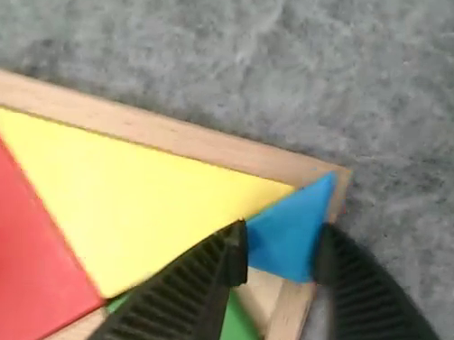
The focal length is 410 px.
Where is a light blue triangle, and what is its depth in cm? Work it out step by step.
Position in the image: (291, 223)
Opposite edges: (258, 213), (322, 228)
Apparent size = sqrt((322 - 258)^2 + (228 - 213)^2) = 66 px
Actual size ≈ 2.0 cm
Depth = focal length * actual size / apparent size = 410 * 2.0 / 66 = 12.4 cm
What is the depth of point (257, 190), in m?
0.13
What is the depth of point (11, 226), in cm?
12.5
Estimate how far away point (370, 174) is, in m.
0.13
